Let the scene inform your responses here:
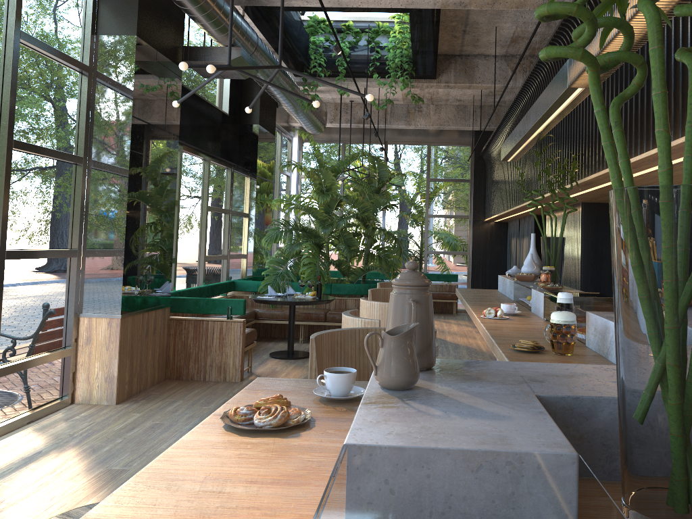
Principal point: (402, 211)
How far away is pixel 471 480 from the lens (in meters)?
0.69

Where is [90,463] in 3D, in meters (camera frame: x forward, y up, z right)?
(3.86, -1.62, -2.01)

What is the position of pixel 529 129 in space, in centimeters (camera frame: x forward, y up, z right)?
(427, 58, 90)

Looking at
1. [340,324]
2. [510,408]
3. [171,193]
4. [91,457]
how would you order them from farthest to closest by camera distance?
[340,324] > [171,193] > [91,457] > [510,408]

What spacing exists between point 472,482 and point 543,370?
69cm

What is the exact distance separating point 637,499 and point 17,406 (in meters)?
5.08

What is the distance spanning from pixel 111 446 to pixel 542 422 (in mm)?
4179

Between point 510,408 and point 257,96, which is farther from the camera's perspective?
point 257,96

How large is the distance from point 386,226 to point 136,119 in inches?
330

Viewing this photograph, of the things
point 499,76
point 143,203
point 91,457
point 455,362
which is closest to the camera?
point 455,362

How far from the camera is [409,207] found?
1349 cm

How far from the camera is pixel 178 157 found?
7.36 meters

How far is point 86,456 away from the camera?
3988 millimetres

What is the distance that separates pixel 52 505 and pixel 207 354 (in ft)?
9.73

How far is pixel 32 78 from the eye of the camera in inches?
184

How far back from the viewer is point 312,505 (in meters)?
0.96

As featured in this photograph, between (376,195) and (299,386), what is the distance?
787 centimetres

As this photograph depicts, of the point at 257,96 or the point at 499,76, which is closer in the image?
the point at 257,96

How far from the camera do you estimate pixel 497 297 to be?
16.4ft

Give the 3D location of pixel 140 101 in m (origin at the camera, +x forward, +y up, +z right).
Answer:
(5.51, 1.01, -2.42)

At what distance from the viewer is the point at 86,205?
533 cm

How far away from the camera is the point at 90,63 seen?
17.5 ft

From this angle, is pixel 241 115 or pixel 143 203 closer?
pixel 143 203
